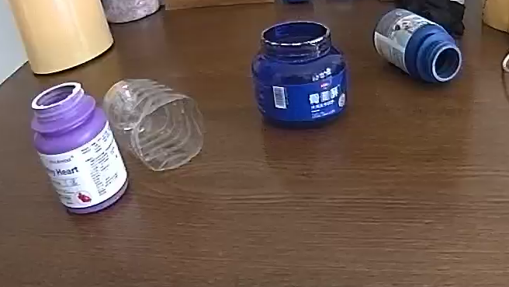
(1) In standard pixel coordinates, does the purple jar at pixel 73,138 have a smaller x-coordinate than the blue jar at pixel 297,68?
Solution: yes
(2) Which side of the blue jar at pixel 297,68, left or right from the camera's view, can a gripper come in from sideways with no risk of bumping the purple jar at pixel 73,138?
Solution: right
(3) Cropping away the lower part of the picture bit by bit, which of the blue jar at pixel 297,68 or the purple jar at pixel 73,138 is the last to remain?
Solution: the blue jar
